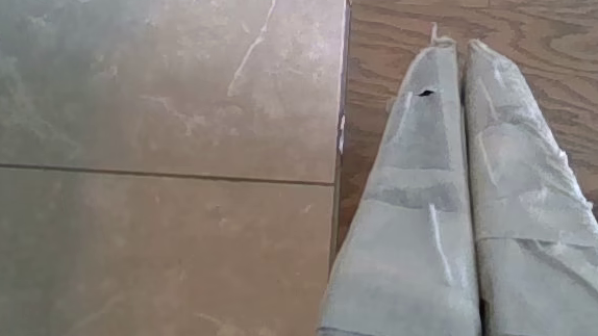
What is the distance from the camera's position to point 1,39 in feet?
2.130

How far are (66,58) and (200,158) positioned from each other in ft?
0.500

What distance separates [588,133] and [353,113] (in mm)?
212

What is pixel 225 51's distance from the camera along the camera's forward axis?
624 millimetres

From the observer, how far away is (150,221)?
630 mm

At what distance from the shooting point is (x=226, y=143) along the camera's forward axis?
0.622m

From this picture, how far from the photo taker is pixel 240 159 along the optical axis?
621 mm

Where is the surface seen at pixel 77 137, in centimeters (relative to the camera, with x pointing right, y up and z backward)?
(-19.2, 2.8, -63.9)

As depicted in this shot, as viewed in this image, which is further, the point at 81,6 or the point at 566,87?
the point at 81,6

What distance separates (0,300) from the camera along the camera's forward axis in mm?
650

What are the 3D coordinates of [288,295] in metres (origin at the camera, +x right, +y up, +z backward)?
(-0.006, -0.110, -0.615)

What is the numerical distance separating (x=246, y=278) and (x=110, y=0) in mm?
279

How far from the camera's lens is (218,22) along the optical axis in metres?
0.625

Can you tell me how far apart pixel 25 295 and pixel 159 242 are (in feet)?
0.411

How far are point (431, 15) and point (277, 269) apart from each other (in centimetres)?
26.6

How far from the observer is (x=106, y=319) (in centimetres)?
63.4

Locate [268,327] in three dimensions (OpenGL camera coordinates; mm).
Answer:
(-23, -137, -616)

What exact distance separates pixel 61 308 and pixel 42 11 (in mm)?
264

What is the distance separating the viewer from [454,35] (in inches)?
23.63
